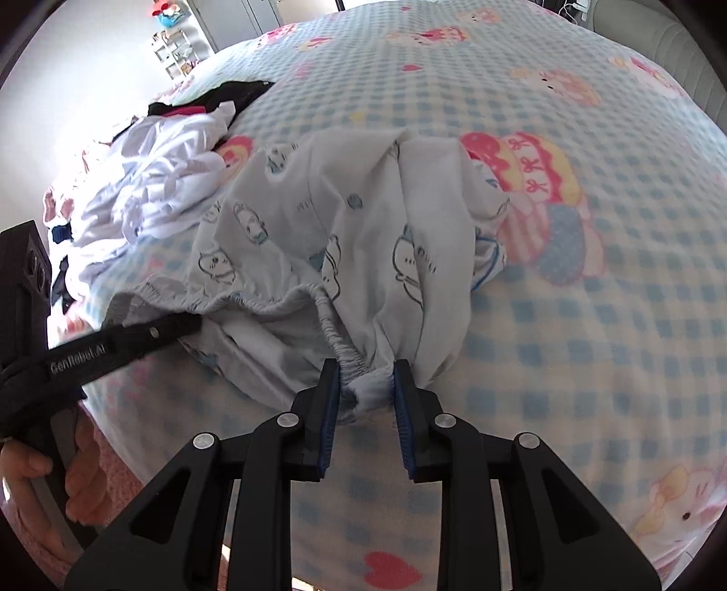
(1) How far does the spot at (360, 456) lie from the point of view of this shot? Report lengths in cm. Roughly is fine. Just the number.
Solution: 13
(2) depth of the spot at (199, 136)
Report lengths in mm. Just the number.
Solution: 307
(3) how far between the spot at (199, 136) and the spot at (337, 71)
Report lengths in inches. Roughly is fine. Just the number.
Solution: 11
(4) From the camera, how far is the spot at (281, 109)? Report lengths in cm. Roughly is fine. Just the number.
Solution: 35
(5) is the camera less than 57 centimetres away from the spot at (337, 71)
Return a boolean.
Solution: true
